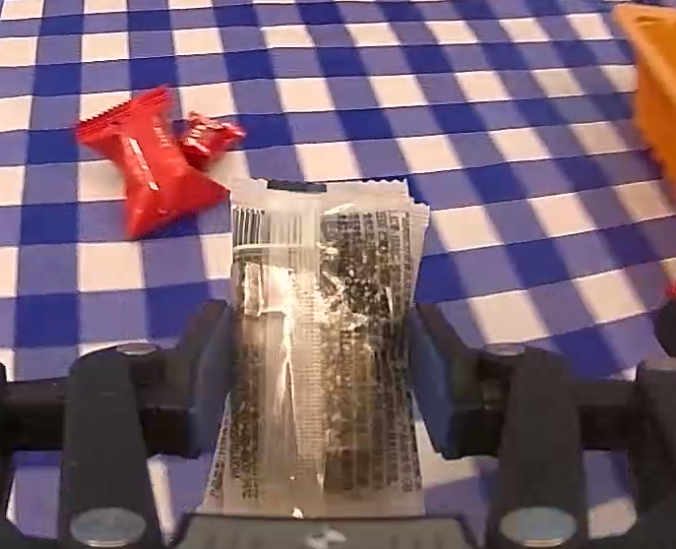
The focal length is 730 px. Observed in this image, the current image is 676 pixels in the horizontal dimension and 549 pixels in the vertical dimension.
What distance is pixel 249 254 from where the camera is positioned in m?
0.156

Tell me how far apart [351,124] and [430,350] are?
0.942ft

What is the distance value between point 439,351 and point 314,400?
3.8cm

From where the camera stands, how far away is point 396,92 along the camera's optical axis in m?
0.416

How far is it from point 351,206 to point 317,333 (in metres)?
0.031

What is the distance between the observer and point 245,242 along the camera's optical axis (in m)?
0.158

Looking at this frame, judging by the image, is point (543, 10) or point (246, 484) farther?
point (543, 10)

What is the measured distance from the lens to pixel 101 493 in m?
0.070

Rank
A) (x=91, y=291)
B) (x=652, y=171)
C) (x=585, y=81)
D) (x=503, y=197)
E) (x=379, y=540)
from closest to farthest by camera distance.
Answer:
(x=379, y=540) → (x=91, y=291) → (x=503, y=197) → (x=652, y=171) → (x=585, y=81)

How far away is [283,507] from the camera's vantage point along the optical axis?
142 millimetres

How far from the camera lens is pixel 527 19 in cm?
48.4

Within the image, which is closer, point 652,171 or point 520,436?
point 520,436

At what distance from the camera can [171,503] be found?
24.9cm

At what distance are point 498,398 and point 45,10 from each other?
1.407ft

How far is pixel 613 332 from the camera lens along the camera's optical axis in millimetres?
322

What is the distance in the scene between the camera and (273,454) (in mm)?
144

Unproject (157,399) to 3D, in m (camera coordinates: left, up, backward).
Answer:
(0.024, -0.017, -0.097)

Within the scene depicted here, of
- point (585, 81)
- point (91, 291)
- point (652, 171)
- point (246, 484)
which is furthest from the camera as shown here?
point (585, 81)

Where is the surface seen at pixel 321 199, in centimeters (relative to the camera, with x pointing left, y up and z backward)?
(0.4, 1.7, -16.4)

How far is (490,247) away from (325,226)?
20.2 cm

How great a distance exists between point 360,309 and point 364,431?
1.00 inches

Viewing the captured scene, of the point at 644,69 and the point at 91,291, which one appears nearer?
the point at 91,291

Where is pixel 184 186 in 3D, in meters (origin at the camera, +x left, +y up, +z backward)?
(0.068, 0.038, -0.320)
